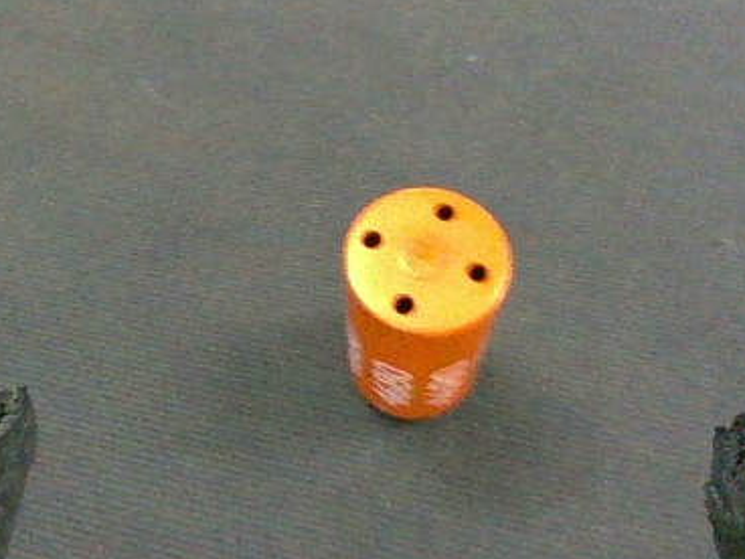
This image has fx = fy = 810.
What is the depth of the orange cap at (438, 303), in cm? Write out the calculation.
True size ≈ 4.1 cm
Endpoints: (347, 303), (503, 303)
Apparent size = 503 - 347 = 156 px
Depth = focal length × true size / apparent size = 810 × 4.1 / 156 = 21.3 cm
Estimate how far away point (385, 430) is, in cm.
26.8
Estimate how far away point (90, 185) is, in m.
0.333
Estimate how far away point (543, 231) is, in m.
0.305
